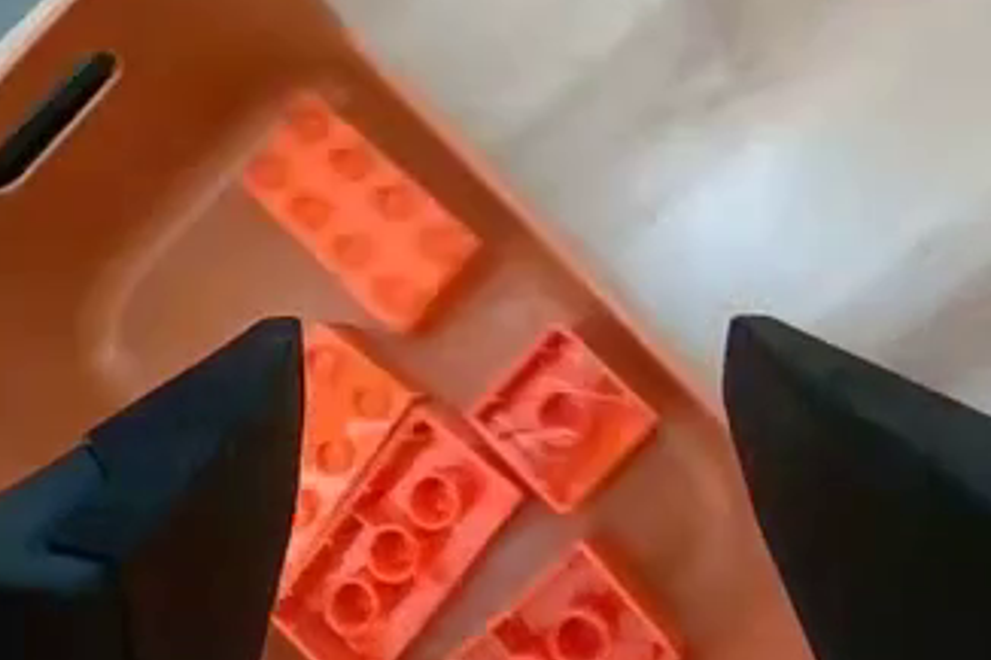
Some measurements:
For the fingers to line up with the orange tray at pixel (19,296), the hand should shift 12 cm left.
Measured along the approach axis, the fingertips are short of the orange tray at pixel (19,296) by 14 cm.
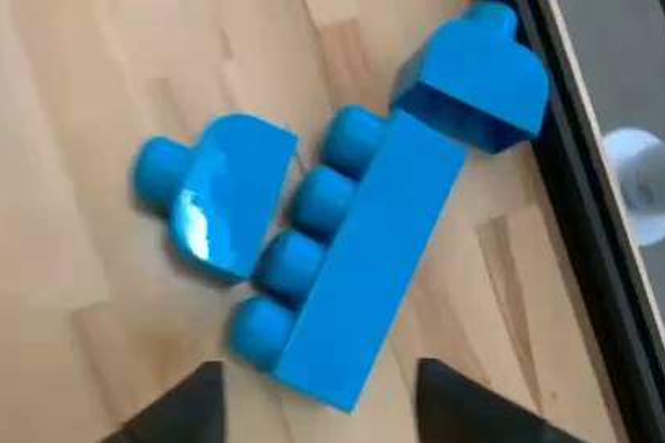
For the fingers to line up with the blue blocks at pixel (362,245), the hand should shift 3 cm right.
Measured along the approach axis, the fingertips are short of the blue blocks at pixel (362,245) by 12 cm.
